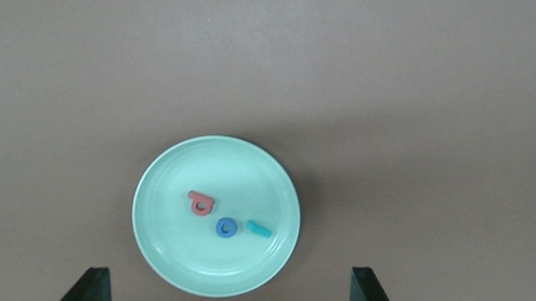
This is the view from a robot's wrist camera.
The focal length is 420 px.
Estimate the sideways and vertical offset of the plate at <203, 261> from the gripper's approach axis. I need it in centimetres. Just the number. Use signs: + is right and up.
(-5.9, -14.5)

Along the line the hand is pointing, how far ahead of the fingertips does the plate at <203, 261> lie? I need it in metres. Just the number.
0.346

